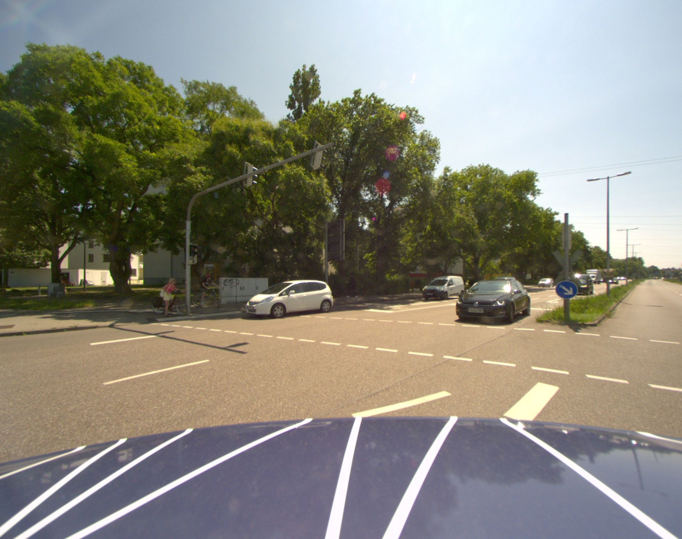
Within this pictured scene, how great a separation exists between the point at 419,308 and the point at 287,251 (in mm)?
9716

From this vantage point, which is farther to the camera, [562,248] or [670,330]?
[562,248]

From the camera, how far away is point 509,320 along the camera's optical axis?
32.4 feet

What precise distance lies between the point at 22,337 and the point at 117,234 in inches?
635

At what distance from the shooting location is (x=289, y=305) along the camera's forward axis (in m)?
11.7

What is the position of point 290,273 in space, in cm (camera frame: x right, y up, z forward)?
(-332, -28, 1944)

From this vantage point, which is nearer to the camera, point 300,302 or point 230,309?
point 300,302

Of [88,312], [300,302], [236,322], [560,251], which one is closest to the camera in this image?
[236,322]

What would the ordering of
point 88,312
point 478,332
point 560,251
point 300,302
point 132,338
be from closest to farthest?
1. point 478,332
2. point 132,338
3. point 300,302
4. point 88,312
5. point 560,251

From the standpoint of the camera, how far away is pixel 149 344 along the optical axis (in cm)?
762

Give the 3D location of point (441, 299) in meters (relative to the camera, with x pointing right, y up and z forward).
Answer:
(7.75, -2.33, 21.08)

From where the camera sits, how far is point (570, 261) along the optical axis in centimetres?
6399

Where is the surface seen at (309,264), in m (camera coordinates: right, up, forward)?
(-2.24, 0.32, 21.04)

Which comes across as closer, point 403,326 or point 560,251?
point 403,326

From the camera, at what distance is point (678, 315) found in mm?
11050

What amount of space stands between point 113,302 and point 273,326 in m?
14.5

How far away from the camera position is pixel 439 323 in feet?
31.4

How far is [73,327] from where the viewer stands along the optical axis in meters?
10.1

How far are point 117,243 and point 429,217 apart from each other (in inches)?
1125

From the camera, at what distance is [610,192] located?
744 inches

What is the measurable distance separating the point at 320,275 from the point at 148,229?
12.2 meters

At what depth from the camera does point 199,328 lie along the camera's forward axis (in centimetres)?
1015

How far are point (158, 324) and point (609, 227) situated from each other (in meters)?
27.7
